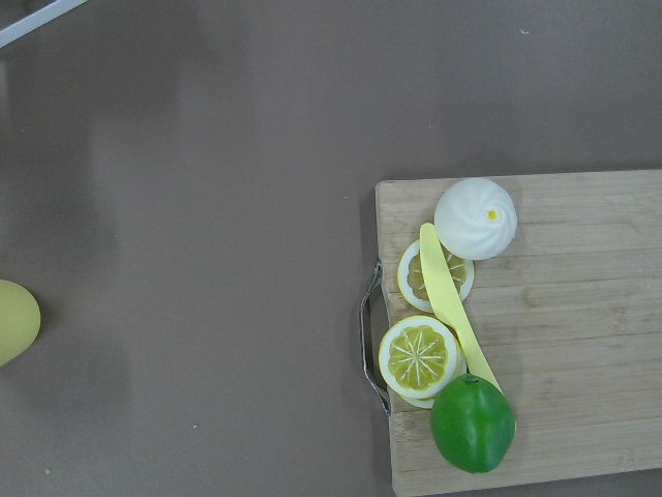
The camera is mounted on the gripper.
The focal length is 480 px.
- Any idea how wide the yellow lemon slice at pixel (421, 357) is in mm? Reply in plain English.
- Maybe 57mm.
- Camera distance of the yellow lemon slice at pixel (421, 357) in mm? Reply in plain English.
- The yellow lemon slice at pixel (421, 357) sits about 341mm away.
